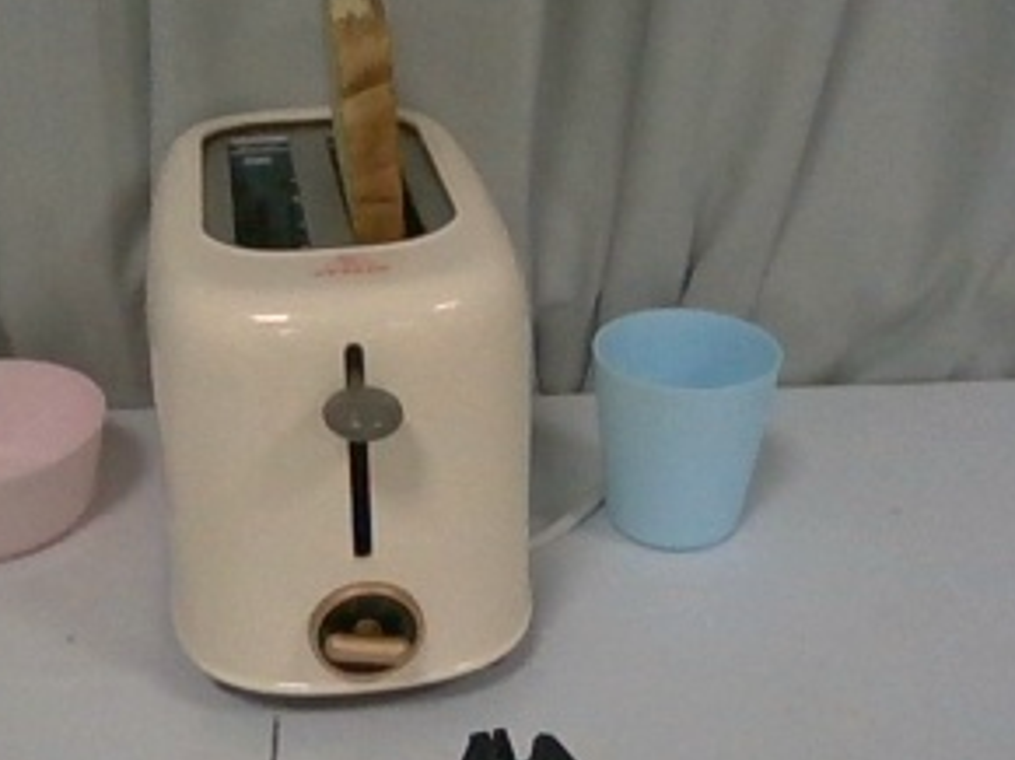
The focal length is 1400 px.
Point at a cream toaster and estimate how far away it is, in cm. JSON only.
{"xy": [337, 380], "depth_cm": 44.2}
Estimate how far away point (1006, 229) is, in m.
0.650
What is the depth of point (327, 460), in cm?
45.4
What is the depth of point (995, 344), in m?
0.708
